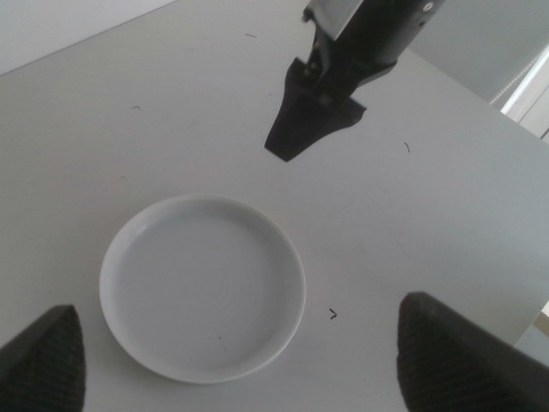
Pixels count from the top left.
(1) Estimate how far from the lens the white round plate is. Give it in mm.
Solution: 515 millimetres
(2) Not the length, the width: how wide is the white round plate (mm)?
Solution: 197 millimetres
